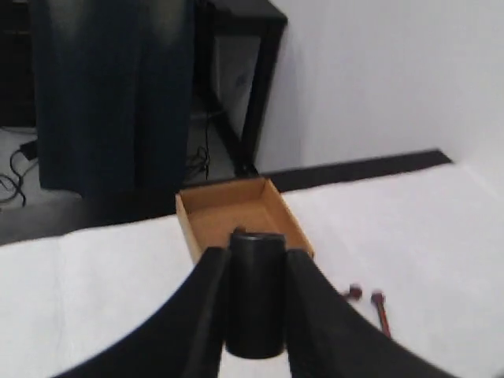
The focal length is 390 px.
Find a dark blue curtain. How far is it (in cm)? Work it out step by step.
Pixel: (111, 87)
Endpoints: (35, 98), (190, 98)
Apparent size = 190 - 35 = 155 px
Real size ≈ 42.6 cm
Depth = focal length · real size / apparent size = 390 · 42.6 / 155 = 107.2 cm
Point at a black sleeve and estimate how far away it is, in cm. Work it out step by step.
Pixel: (253, 302)
Endpoints: (253, 359), (259, 232)
Apparent size = √((259 - 253)² + (359 - 232)²) = 127 px
Real size ≈ 3.5 cm
Depth = focal length · real size / apparent size = 390 · 3.5 / 127 = 10.7 cm
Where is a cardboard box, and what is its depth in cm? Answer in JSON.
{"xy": [224, 216], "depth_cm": 59.9}
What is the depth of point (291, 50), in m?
1.402
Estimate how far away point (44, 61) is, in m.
1.003
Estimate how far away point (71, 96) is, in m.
0.961
